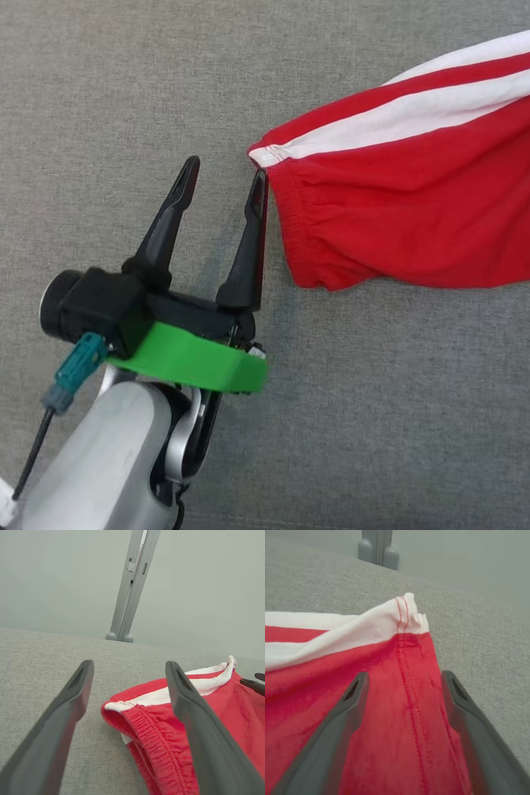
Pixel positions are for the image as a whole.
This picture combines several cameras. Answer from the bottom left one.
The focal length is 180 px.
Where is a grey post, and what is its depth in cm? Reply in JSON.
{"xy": [135, 585], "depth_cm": 60.4}
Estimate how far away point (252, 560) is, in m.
0.617
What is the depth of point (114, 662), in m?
0.298
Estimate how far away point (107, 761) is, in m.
0.165
